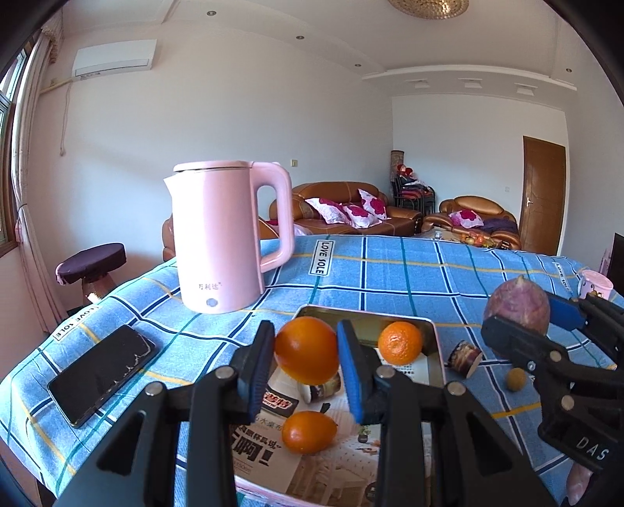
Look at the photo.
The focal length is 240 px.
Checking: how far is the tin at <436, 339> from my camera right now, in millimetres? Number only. 193
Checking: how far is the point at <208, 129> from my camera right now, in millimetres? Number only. 1870
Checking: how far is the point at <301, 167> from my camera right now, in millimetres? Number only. 2745
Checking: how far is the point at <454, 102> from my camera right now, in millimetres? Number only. 2865
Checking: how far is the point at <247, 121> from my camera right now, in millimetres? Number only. 2108
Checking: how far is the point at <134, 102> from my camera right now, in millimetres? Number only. 1286
